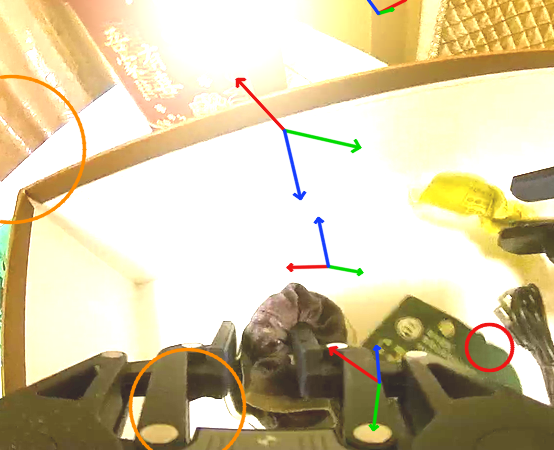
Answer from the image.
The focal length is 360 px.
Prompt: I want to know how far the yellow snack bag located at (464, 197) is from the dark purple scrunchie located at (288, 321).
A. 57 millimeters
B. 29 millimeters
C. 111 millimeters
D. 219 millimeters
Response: C

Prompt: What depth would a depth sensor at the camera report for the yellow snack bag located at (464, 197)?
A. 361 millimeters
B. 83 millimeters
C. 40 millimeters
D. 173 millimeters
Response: D

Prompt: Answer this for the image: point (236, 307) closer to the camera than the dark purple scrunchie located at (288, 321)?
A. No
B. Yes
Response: A

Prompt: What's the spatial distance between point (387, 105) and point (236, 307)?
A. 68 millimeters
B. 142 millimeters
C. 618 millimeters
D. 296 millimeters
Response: B

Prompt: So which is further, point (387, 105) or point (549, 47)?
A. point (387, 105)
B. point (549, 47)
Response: B

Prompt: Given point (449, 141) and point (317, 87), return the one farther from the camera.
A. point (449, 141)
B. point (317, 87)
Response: A

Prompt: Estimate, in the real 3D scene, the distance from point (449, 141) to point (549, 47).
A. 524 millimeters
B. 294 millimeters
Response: A

